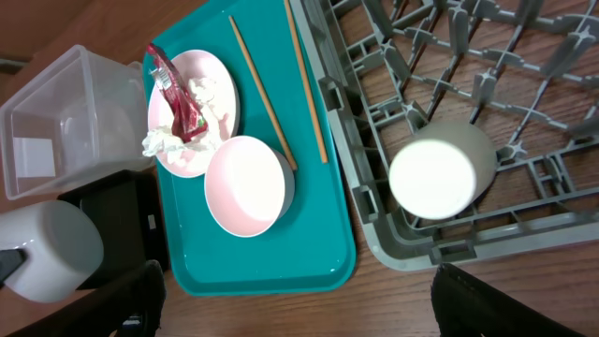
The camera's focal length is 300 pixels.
Tell me the sideways distance I'd have to cover to line up with the small white cup at (444, 167). A rough figure will do. Answer: 10 cm right.
In 3D, how far are the fingertips from the bowl at (250, 182)? A rough figure will do. Answer: I'd put it at 32 cm.
distance left right from fingers to the grey rack at (410, 247)? A rough figure will do. Answer: 9 cm right.
From the wrist camera view, how far is the teal tray at (296, 258) from the fingertips? A rough figure will do. Answer: My estimate: 30 cm.
how far forward must the claw go to be level with the small white cup at (444, 167)
A rough figure will do. Answer: About 11 cm.
7 cm forward along the gripper axis — would that still leave it short of the grey rack at (410, 247)? Reply YES or NO. Answer: YES
